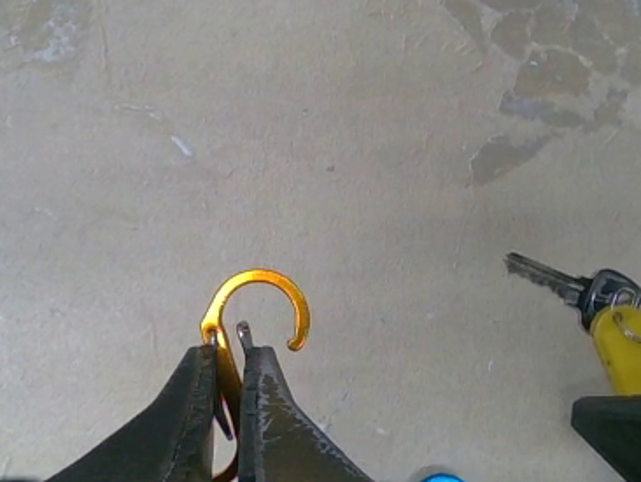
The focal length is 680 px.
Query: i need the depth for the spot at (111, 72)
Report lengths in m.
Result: The spot at (111, 72) lies at roughly 0.237 m from the camera.
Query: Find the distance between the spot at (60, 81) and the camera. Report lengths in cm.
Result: From where the picture was taken, the spot at (60, 81) is about 23.4 cm away.
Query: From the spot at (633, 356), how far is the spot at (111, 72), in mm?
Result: Going straight from the spot at (633, 356) to the spot at (111, 72) covers 213 mm.
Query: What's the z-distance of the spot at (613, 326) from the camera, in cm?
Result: The spot at (613, 326) sits 25.4 cm from the camera.
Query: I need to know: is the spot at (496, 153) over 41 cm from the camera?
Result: No.
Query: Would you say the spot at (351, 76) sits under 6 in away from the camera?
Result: No.
